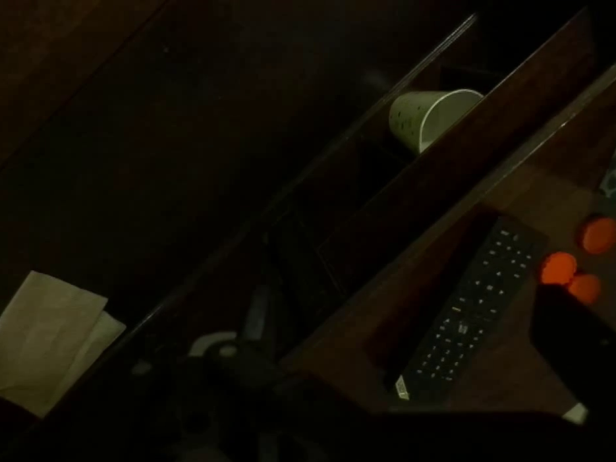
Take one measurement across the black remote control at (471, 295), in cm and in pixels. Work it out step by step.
Real size: about 15.8 cm
Edge pixels: (402, 398), (520, 223)
Size in the image = sqrt((520 - 402)^2 + (398 - 223)^2) = 211 px
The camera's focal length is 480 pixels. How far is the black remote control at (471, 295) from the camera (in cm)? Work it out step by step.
Depth = focal length * real size / size in the image = 480 * 15.8 / 211 = 35.9 cm
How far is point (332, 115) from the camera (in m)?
0.55
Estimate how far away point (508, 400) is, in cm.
44.4
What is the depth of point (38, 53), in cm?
45.8
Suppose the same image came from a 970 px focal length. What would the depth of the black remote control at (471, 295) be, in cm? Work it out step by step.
Depth = focal length * real size / size in the image = 970 * 15.8 / 211 = 72.6 cm
